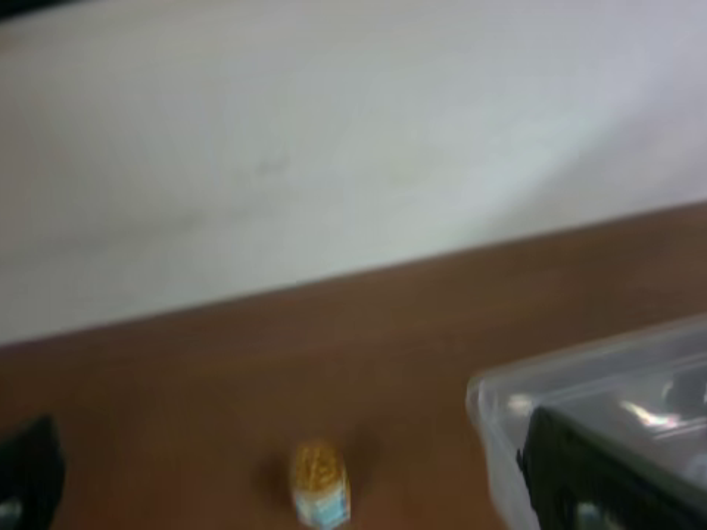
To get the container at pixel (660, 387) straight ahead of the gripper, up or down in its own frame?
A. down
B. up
A
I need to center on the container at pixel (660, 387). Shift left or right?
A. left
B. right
B
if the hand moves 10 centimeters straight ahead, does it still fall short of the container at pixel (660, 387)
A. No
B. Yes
B
